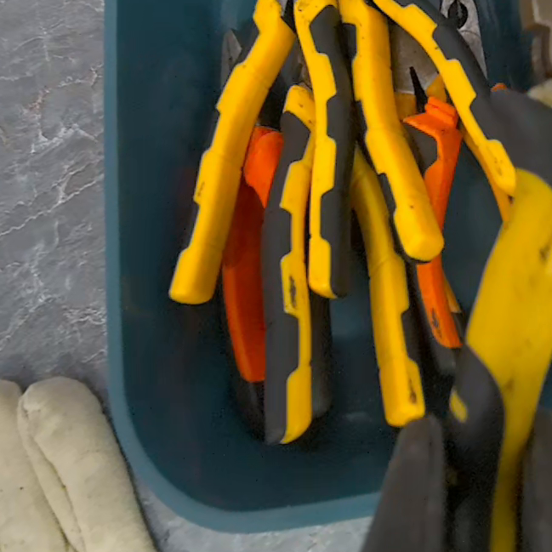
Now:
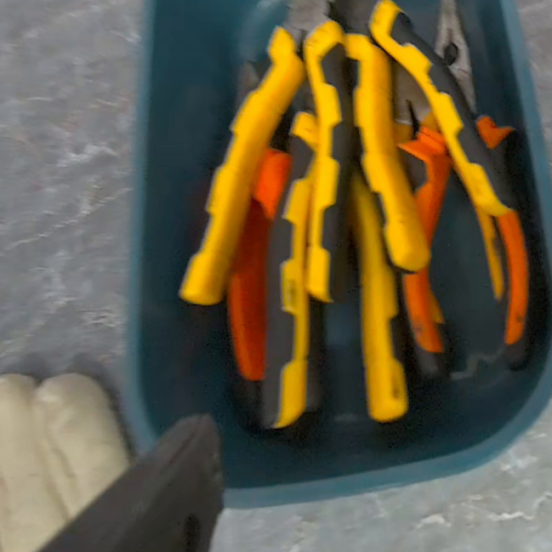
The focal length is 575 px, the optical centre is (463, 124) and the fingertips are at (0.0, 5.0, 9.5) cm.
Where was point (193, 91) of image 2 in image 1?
[171, 65]
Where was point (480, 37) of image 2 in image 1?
out of view
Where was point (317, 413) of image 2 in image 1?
[326, 415]
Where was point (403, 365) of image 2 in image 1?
[419, 364]
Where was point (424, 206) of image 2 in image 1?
[435, 187]
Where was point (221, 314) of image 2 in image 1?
[216, 310]
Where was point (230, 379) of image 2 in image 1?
[229, 380]
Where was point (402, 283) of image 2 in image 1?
[414, 273]
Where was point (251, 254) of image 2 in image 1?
[244, 246]
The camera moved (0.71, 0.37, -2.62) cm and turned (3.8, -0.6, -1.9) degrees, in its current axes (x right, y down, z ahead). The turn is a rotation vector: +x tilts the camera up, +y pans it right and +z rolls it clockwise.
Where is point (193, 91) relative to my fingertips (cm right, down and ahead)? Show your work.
Same point in image 1: (171, 65)
Lens distortion: small
With the camera's turn undone = (171, 65) rotated by (-3.8, 0.6, 1.9) degrees = (181, 94)
Parallax in x = 181 - 193 = -12 px
Pixels from centre = 181 - 463 = -282 px
Depth = (focal length × move right - pixels from centre × move ahead) / parallax = (575 × 0.71 - (-282) × (-2.62)) / (-12) = (408.25 - 738.84) / (-12) = -330.59 / (-12) = 27.5 cm
Right of the camera = (x - centre x) × depth / focal length = (193 - 463) × 27.5 / 575 = -12.9 cm
Down from the camera = (y - centre y) × depth / focal length = (91 - 124) × 27.5 / 575 = -1.6 cm
Offset = (right, down, depth) - fingertips = (-12.9, -1.6, 27.5) - (0.0, 5.0, 9.5) = (-12.9, -6.6, 18.0) cm
If I closed now, would that point be between the fingertips? no
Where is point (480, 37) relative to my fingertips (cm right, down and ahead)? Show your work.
Same point in image 1: out of view, so can't triangulate
Depth by eye ≈ 29.4 cm
Right of the camera ≈ 0.9 cm
Down from the camera ≈ -4.2 cm
Offset = (right, down, depth) - fingertips = (0.9, -4.2, 29.4) - (0.0, 5.0, 9.5) = (0.9, -9.2, 19.9) cm
If I closed now, would that point be between the fingertips? no
